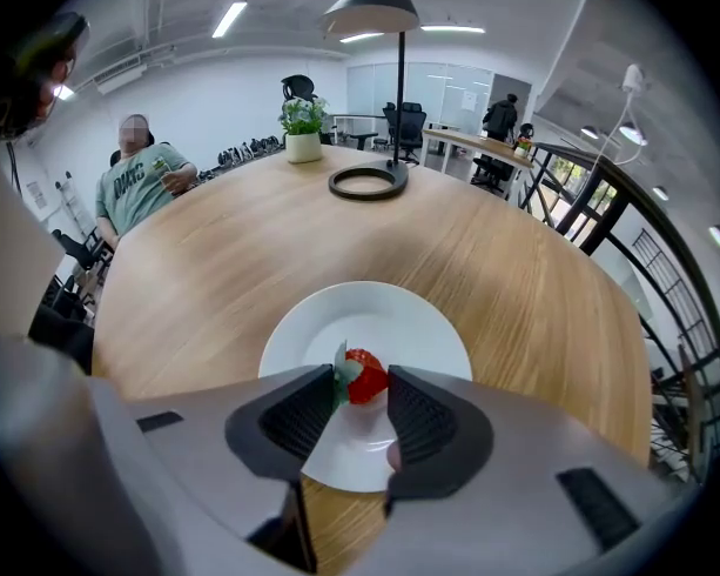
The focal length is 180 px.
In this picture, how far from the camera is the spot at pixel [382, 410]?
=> 4.3 inches.
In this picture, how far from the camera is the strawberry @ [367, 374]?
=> 4.2 inches.
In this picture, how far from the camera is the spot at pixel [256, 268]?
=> 7.2 inches.
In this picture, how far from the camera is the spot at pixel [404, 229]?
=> 8.9 inches.
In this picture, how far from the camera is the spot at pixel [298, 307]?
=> 5.6 inches.
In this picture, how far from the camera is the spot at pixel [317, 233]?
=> 8.7 inches.
